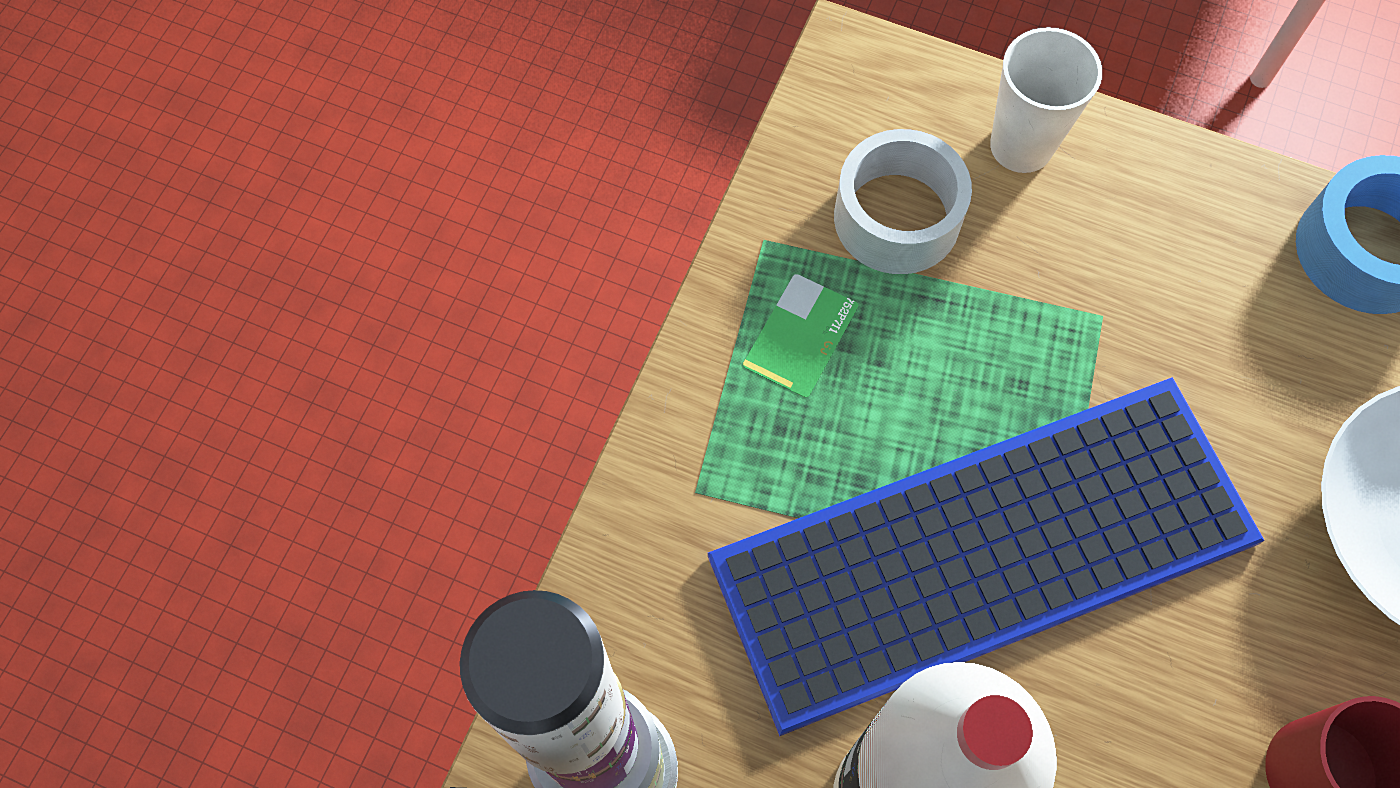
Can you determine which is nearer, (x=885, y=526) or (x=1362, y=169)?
(x=885, y=526)

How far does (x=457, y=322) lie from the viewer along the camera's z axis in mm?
1668

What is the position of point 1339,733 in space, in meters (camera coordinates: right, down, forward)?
(0.418, 0.222, 0.879)

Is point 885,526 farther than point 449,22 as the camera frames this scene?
No

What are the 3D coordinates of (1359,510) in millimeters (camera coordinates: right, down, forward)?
(458, 81, 933)

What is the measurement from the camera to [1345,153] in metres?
1.75

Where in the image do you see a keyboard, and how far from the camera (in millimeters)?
(979,553), 911 millimeters

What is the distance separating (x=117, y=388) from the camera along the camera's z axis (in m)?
1.64

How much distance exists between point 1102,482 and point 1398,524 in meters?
0.21

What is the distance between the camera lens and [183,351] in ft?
5.43

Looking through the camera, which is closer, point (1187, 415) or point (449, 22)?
point (1187, 415)

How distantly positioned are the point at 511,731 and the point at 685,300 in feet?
1.82

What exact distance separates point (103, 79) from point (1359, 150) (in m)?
1.67

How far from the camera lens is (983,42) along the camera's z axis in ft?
5.98

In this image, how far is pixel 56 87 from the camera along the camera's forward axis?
5.906ft

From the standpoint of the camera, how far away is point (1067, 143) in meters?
1.05

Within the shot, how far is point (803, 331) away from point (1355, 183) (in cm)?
41.7

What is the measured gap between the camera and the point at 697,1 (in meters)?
1.85
